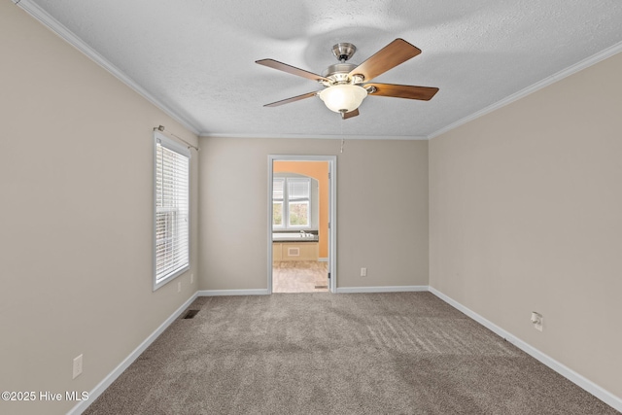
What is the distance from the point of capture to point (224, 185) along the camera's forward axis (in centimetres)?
445

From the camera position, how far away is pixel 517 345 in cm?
289

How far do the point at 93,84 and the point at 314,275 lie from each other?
15.1ft

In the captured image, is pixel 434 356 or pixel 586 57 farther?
pixel 434 356

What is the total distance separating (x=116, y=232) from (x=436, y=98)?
305cm

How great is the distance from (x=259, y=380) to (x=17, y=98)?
7.54 ft

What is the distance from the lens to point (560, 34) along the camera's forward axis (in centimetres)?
185

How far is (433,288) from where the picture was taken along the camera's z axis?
4.58 metres

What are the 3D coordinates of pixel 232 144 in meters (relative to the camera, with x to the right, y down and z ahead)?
(-1.13, -0.92, 4.46)

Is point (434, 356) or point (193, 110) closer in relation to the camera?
point (434, 356)

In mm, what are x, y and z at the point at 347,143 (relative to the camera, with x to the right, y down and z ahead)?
(547, -963, 4613)

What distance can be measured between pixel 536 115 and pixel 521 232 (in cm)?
106

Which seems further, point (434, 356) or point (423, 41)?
point (434, 356)

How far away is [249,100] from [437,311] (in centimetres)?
332

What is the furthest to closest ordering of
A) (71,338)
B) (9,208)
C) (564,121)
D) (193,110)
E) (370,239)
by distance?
(370,239), (193,110), (564,121), (71,338), (9,208)

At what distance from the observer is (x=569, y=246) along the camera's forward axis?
239 cm

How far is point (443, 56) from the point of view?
212cm

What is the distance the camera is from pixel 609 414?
1.98m

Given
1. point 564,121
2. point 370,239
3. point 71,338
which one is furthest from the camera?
point 370,239

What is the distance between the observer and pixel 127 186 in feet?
8.34

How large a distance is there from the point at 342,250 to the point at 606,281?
2950 mm

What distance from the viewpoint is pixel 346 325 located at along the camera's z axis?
343cm

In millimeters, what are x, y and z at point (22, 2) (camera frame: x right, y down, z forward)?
(-1424, -1013, 1519)
